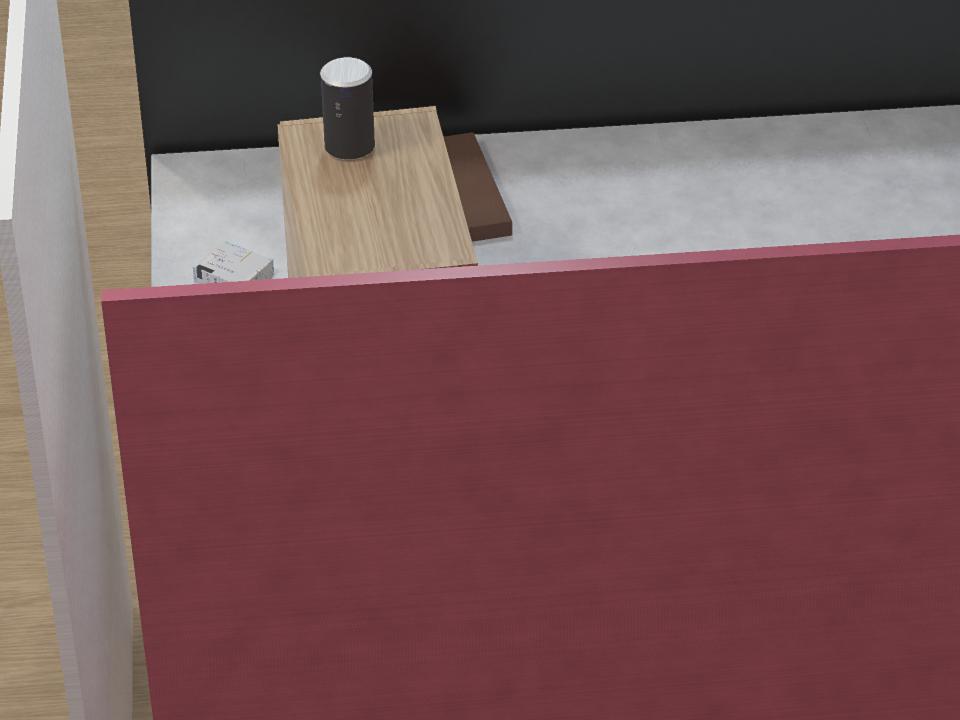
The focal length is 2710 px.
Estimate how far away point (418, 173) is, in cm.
350.8
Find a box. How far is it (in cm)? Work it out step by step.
Pixel: (232, 265)
Edges: (197, 263), (269, 258)
Apparent size = sqrt((269 - 197)^2 + (263 - 258)^2) = 72 px
Physical size ≈ 10.1 cm
Distance from the camera = focal length * physical size / apparent size = 2710 * 10.1 / 72 = 380.2 cm
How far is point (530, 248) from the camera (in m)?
3.86
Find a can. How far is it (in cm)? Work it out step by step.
Pixel: (347, 109)
Edges: (345, 58), (349, 160)
Apparent size = sqrt((349 - 345)^2 + (160 - 58)^2) = 102 px
Physical size ≈ 13.3 cm
Distance from the camera = focal length * physical size / apparent size = 2710 * 13.3 / 102 = 353.4 cm
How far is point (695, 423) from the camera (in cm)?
312.3
